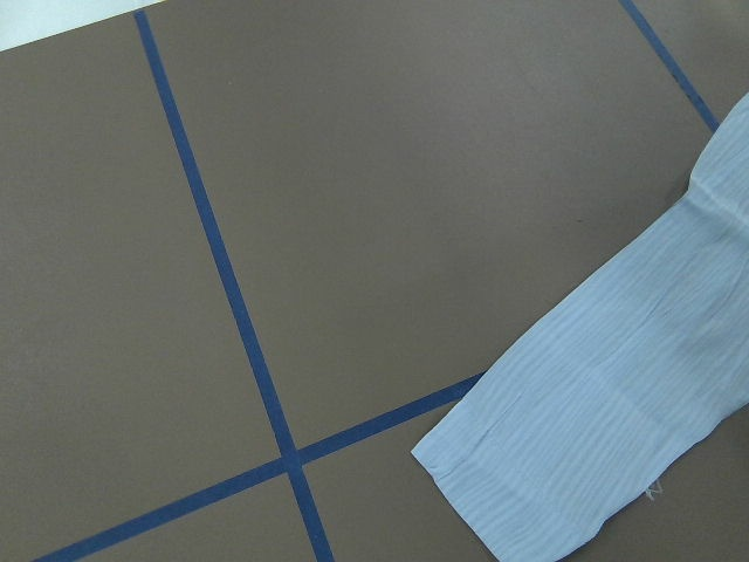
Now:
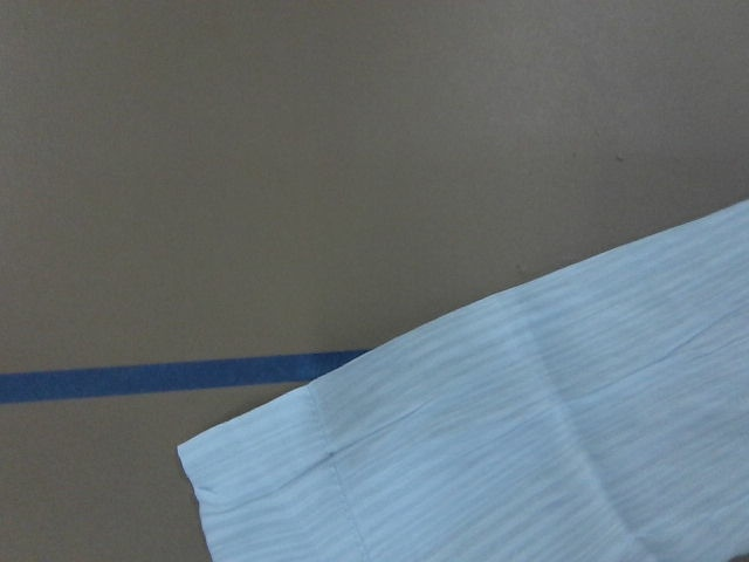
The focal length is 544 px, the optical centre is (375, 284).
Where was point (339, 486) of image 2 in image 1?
[498, 445]
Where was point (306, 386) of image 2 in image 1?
[462, 400]
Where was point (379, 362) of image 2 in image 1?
[493, 376]
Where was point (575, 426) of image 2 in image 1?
[608, 375]
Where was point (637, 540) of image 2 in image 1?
[664, 426]
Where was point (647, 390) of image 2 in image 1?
[641, 343]
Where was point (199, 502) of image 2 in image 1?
[432, 475]
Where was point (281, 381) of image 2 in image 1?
[447, 402]
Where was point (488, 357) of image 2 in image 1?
[549, 354]
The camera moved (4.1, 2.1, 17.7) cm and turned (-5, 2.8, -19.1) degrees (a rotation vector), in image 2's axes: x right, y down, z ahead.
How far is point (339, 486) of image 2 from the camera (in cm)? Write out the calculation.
Match in image 1: (498, 445)
Lens distortion: small
Without the rotation = (498, 445) rotated by (5, -2.8, 19.1) degrees = (419, 420)
Disparity in x = 419 - 339 = 80 px
Pixels from centre = 419 - 375 = 44 px
Depth = (focal length * move right - pixels from centre * move ahead) / disparity = (544 * 4.1 - 44 * 17.7) / 80 = (2230.4 - 778.8) / 80 = 1451.6 / 80 = 18.1 cm
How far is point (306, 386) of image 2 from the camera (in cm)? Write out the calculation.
Match in image 1: (462, 400)
Lens distortion: small
Without the rotation = (462, 400) rotated by (5, -2.8, 19.1) degrees = (400, 369)
Disparity in x = 400 - 306 = 94 px
Pixels from centre = 400 - 375 = 25 px
Depth = (focal length * move right - pixels from centre * move ahead) / disparity = (544 * 4.1 - 25 * 17.7) / 94 = (2230.4 - 442.5) / 94 = 1787.9 / 94 = 19.0 cm
